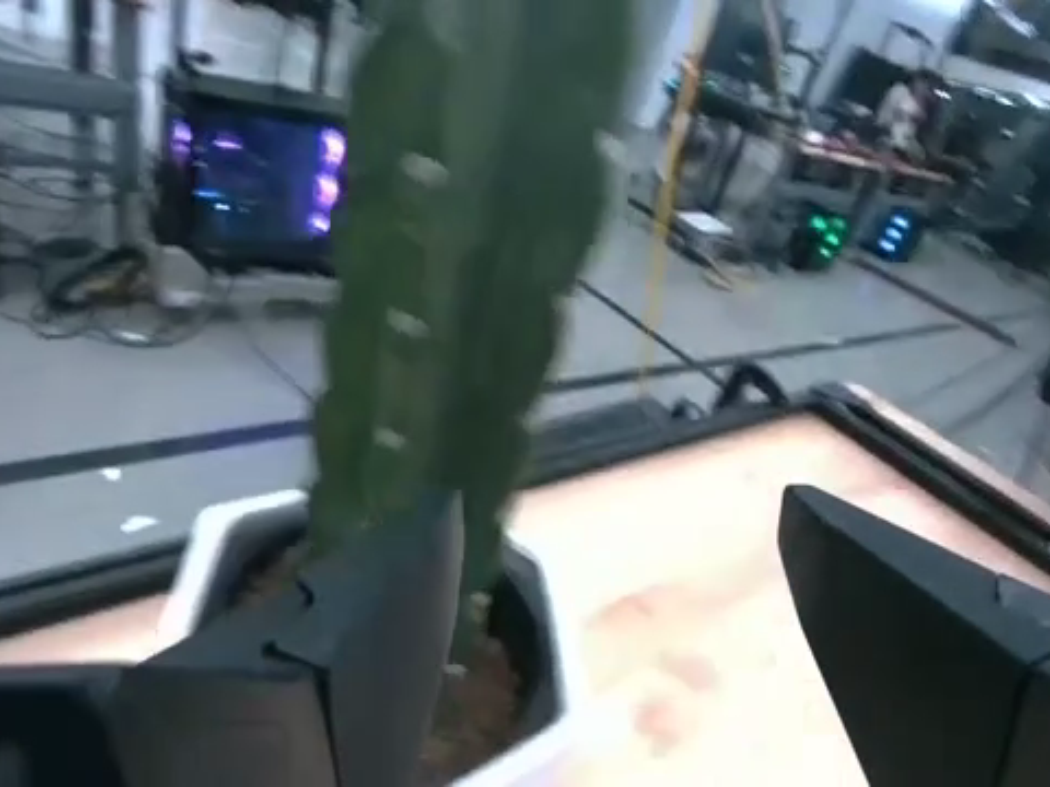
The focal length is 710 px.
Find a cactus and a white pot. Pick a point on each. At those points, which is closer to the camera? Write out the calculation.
Cactus: pixel (486, 75), depth ~ 12.8 cm
White pot: pixel (200, 569), depth ~ 22.6 cm
Comparison: 12.8 < 22.6
Closer to the camera: cactus
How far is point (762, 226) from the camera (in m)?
4.753
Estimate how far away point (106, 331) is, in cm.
202.0
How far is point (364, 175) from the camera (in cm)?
14.4
